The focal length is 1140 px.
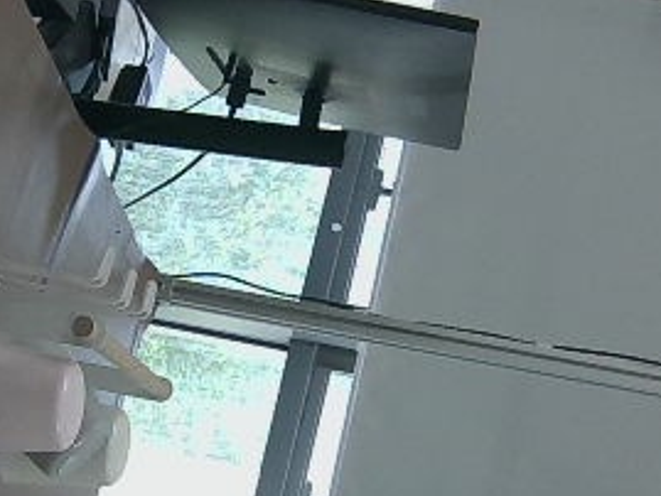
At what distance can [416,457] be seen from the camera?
260.5 cm

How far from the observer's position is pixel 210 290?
4.682ft

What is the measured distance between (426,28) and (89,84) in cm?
43.5

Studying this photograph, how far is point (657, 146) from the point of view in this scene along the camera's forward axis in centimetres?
287.3

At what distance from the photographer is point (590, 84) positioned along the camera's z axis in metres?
2.929

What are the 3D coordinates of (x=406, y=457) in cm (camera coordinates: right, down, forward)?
(17.2, 47.4, 260.6)

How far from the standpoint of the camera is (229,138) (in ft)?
4.121

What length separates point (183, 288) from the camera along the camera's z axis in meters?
1.440

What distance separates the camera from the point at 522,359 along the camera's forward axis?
140.6 centimetres

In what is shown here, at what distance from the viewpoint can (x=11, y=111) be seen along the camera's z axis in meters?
0.915

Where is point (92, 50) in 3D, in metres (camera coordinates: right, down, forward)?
(-0.259, -0.216, 1.246)

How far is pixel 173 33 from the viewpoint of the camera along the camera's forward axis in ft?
3.844

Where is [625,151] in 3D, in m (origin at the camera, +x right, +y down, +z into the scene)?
(0.684, -0.222, 2.874)
